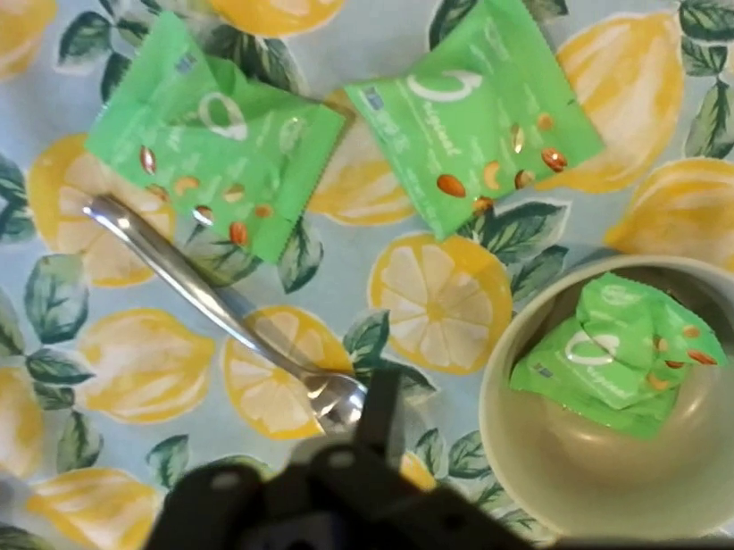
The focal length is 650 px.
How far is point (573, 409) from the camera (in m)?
0.339
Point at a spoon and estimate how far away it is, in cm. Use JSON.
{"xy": [337, 392], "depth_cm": 35.9}
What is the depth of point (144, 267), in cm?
34.3
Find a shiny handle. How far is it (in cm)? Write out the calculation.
Pixel: (123, 222)
Opposite edges: (94, 198), (302, 378)
Size in the image = sqrt((302 - 94)**2 + (378 - 198)**2) = 275 px
Real size ~ 13.9 cm
Depth = focal length * real size / size in the image = 650 * 13.9 / 275 = 32.9 cm
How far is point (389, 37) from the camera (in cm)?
30.4
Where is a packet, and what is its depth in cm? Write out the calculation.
Pixel: (207, 136)
Opposite edges: (176, 208), (252, 82)
Size in the image = sqrt((252 - 176)**2 + (208 - 82)**2) = 147 px
Real size ~ 7.3 cm
Depth = focal length * real size / size in the image = 650 * 7.3 / 147 = 32.3 cm
